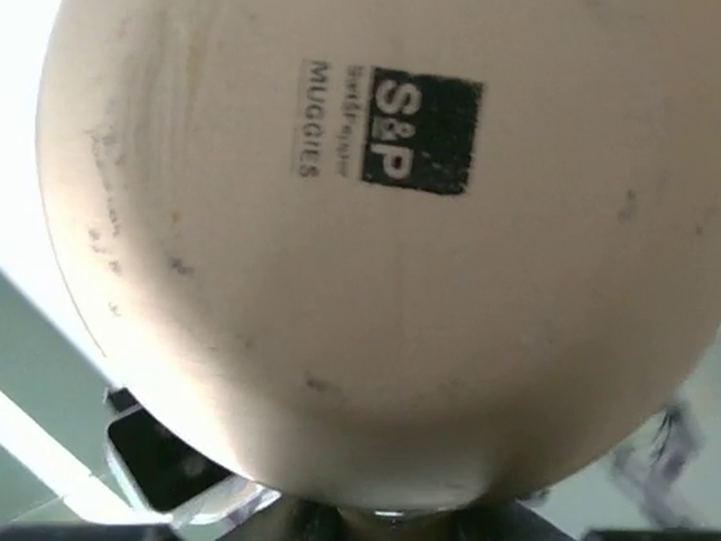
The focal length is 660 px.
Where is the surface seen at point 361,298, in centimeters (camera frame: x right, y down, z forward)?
(0.0, 0.3, 6.6)

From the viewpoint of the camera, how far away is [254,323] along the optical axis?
6.8cm

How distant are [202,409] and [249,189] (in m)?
0.027

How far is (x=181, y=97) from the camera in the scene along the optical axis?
0.067 meters

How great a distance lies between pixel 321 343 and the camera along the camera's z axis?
6.7 cm

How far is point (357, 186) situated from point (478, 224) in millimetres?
12

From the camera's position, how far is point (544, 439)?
73 mm

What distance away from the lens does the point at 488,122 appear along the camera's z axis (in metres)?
0.064

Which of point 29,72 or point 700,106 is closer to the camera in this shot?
point 700,106

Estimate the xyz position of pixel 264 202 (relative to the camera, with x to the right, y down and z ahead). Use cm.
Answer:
(-0.9, -0.6, 6.6)

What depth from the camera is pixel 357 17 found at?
0.211ft

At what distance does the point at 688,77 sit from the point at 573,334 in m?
0.028

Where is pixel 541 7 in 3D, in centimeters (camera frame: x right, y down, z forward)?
(1.7, -2.5, 6.4)

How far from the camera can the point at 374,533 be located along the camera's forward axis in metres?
0.090

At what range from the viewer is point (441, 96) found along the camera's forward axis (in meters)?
0.064

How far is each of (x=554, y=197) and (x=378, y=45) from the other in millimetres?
22

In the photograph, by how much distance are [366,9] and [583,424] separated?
50mm

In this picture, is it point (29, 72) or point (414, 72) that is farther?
point (29, 72)

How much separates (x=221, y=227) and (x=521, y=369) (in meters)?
0.034

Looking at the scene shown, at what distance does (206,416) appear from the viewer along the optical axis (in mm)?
76

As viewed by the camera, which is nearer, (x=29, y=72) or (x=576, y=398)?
(x=576, y=398)
